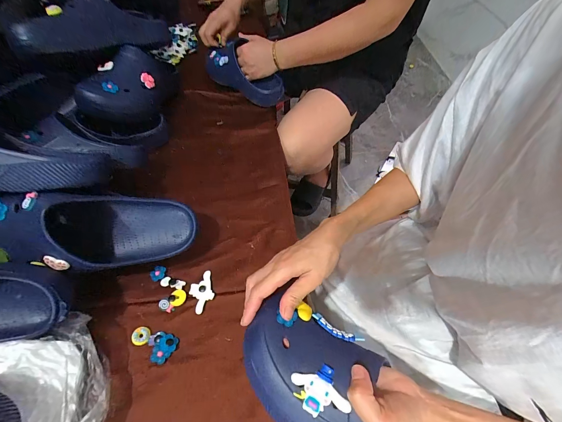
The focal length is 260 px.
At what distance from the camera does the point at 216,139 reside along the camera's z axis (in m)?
0.593

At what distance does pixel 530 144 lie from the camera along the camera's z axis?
0.692 ft

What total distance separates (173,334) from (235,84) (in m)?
0.559

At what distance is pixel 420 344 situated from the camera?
1.186ft

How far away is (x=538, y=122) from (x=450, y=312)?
0.687 feet

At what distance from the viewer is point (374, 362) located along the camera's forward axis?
0.911ft

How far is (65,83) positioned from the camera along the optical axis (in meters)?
0.524

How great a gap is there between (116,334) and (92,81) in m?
0.446

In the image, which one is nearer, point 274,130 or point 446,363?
point 446,363

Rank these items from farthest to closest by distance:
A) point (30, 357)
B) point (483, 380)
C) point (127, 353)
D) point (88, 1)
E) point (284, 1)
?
point (284, 1)
point (88, 1)
point (127, 353)
point (30, 357)
point (483, 380)

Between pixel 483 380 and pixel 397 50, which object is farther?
pixel 397 50

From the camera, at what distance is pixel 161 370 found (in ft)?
1.186

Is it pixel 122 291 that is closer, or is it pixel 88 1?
pixel 122 291

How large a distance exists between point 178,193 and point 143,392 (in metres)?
0.312

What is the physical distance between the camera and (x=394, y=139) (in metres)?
1.472

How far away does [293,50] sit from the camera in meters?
0.593

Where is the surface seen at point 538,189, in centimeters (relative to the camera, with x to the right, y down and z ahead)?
(19.5, -1.6, 19.9)

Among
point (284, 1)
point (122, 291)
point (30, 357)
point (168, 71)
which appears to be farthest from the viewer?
point (284, 1)

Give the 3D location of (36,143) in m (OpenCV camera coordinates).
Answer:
(-0.397, -0.109, 0.428)

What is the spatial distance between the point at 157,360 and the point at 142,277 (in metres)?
0.130

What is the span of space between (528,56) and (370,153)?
4.149 ft

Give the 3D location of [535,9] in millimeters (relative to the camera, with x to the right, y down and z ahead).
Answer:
(208, -164, 215)

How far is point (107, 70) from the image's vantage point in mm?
521
